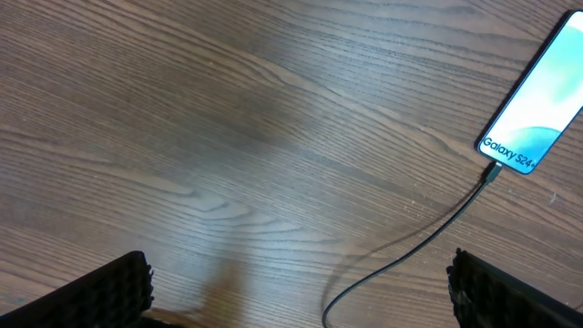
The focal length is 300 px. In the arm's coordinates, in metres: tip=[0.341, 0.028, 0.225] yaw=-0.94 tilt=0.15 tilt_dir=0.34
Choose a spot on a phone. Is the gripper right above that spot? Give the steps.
Phone: at (539, 110)
Going straight down, the gripper lands at: (281, 129)
Offset right in the image: about 0.273 m
Offset up in the image: about 0.025 m
Image right, in the arm's axes = (cos(yaw), sin(yaw)) = (cos(-0.94), sin(-0.94)) = (0.590, -0.808)
Image up, in the arm's axes = (-sin(yaw), cos(yaw)) = (0.808, 0.590)
Move = offset right * image right + offset up * image up = 0.273 * (0.590, -0.808) + 0.025 * (0.808, 0.590) = (0.181, -0.206) m
Goal = tip + move = (0.341, 0.028) + (0.181, -0.206) = (0.522, -0.178) m
Distance to move = sqrt(0.181^2 + (-0.206)^2) = 0.274 m
Lined up (within 0.02 m)? 0.274 >= 0.02, so no
